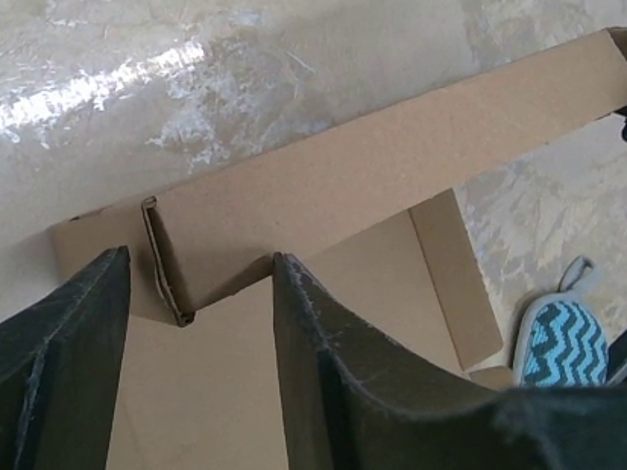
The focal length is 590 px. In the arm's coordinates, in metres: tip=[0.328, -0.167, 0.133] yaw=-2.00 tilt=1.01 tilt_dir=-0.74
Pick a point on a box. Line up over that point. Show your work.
Box: pixel (354, 197)
Spot straight below the gripper: (198, 261)
Gap right in the picture ~ 0.043 m
Gap up in the picture ~ 0.017 m
Picture right, in the arm's axes = (cos(yaw), sin(yaw)) = (cos(-2.00), sin(-2.00)) = (-0.416, -0.909)
Picture up, in the arm's axes = (-sin(yaw), cos(yaw)) = (0.909, -0.416)
Move = gap right * picture right + gap up * picture up = 0.043 * (-0.416, -0.909) + 0.017 * (0.909, -0.416) = (-0.002, -0.046) m
Goal = tip + move = (0.328, -0.167) + (-0.002, -0.046) = (0.326, -0.213) m
Length of the move = sqrt((-0.002)**2 + (-0.046)**2) = 0.046 m
Lined up already (within 0.02 m)? 0.046 >= 0.02, so no
